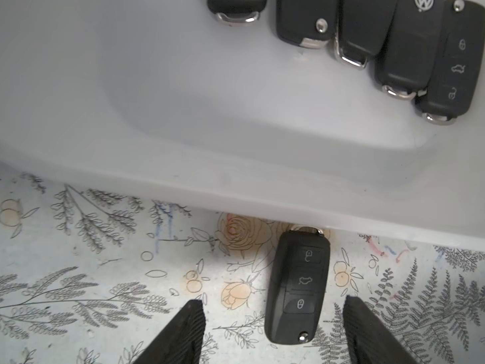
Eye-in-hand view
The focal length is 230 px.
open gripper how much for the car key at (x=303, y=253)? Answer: Approx. 1.3 inches.
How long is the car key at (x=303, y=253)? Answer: Approx. 2.5 inches.
